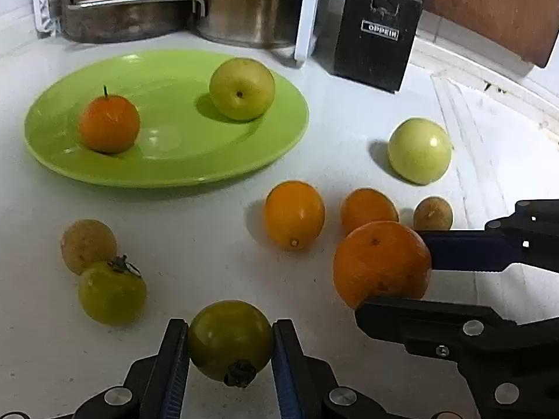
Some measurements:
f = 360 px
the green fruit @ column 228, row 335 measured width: 0.026 m
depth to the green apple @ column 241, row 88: 0.238 m
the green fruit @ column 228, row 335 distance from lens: 0.106 m
